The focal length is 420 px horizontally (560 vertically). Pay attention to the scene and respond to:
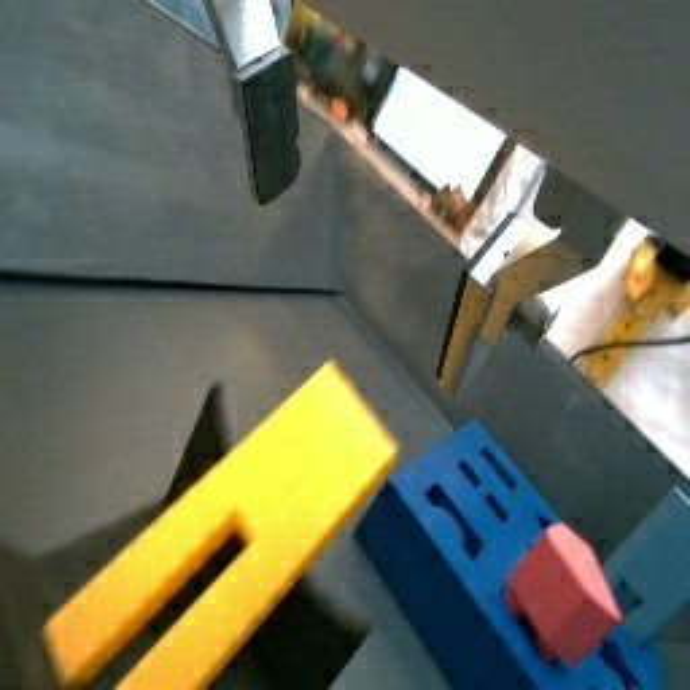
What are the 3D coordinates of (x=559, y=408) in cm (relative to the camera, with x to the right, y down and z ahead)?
(28.3, 6.1, 53.4)

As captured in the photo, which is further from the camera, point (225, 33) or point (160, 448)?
point (160, 448)

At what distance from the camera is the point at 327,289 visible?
0.628 m

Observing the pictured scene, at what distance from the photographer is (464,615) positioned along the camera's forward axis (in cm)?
28.4

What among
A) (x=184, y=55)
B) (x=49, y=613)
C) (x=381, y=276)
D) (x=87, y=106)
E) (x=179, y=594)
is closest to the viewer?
(x=49, y=613)

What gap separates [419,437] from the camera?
1.653 ft

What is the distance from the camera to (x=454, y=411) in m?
0.584

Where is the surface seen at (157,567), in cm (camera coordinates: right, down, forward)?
(-7.5, 6.9, 17.4)

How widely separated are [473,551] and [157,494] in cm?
23.9

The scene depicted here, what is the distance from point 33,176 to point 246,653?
288mm

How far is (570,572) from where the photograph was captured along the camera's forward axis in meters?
0.268

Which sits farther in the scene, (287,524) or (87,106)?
(87,106)

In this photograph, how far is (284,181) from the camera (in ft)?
0.525

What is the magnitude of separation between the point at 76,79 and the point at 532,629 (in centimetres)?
46.9

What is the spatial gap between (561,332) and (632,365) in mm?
88

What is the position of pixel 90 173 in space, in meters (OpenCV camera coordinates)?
(-0.200, -0.104, 0.338)

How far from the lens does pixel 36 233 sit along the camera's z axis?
0.301 metres

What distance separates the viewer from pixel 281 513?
18.9cm

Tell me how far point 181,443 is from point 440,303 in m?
0.411

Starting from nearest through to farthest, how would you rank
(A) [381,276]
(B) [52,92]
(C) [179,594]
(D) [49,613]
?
(D) [49,613]
(C) [179,594]
(B) [52,92]
(A) [381,276]

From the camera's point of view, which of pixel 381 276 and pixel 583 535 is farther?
pixel 381 276

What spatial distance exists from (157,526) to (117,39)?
1.131 feet

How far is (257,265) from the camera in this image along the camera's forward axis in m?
0.501
